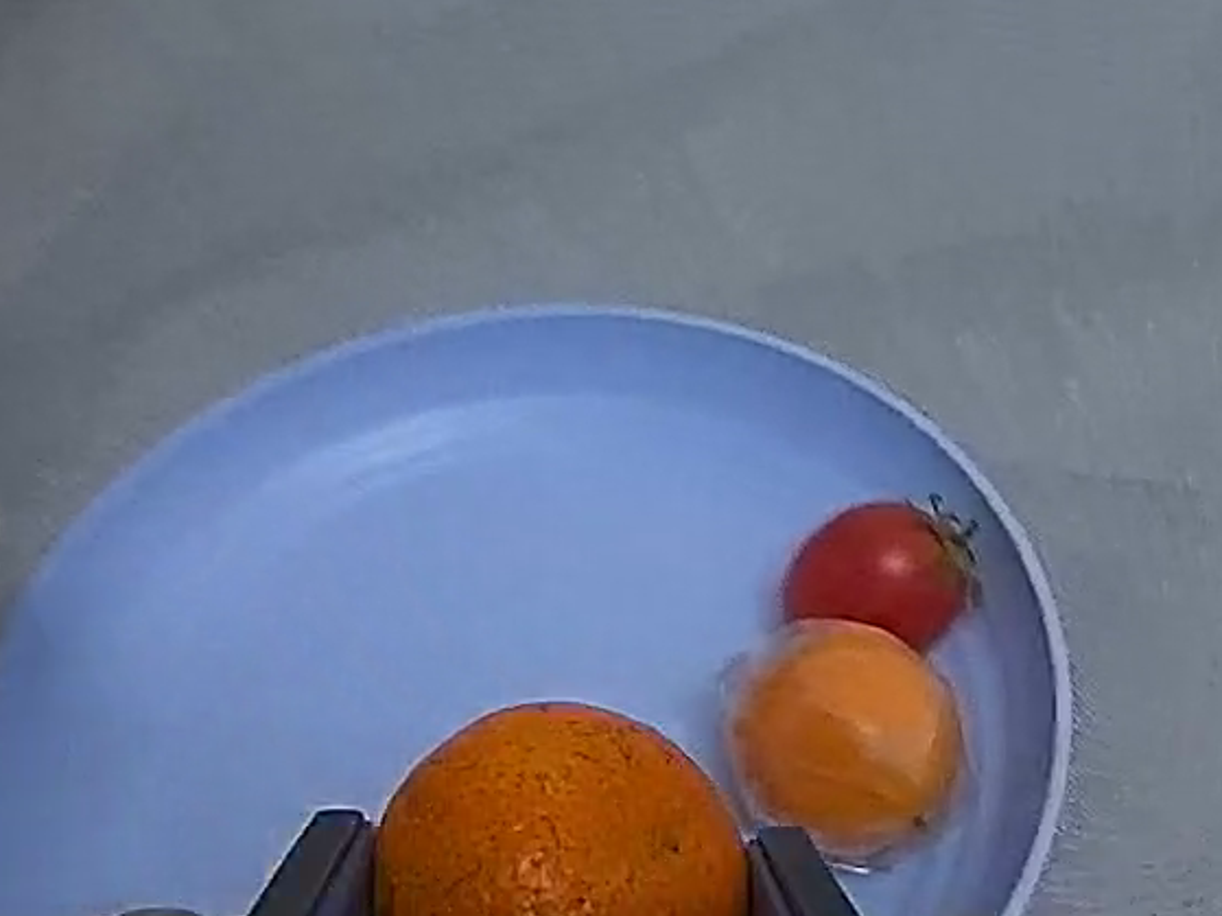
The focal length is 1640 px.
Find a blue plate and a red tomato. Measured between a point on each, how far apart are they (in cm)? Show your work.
Blue plate: pixel (416, 532), depth ≈ 33.1 cm
Red tomato: pixel (888, 560), depth ≈ 28.1 cm
Difference in the image plane ≈ 8.6 cm
Depth difference = 33.1 − 28.1 = 5.0 cm
Total distance = √(difference in the image plane² + depth difference²) = √(8.6² + 5.0²) = 9.9 cm
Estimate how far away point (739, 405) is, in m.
0.329
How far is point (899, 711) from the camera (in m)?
0.252
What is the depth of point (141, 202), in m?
0.441
